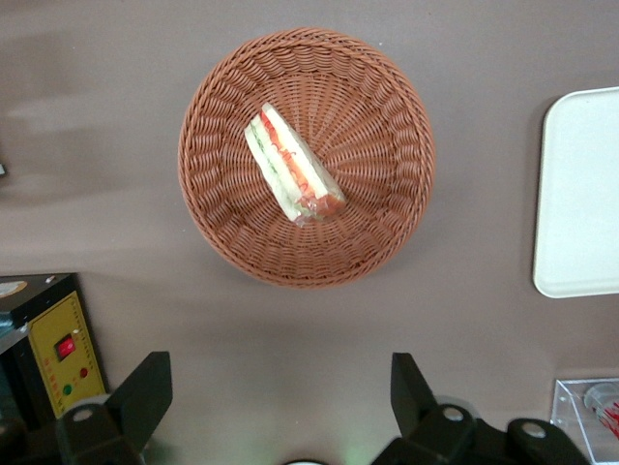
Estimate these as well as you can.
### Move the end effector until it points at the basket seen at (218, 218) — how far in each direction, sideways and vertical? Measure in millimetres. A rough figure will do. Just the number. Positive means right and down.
(-103, -25)

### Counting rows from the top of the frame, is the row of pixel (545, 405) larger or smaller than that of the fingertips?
larger

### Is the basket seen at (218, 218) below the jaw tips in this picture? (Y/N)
N

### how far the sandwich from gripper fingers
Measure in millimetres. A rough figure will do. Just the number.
249

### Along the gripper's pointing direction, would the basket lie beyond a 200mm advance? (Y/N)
Y

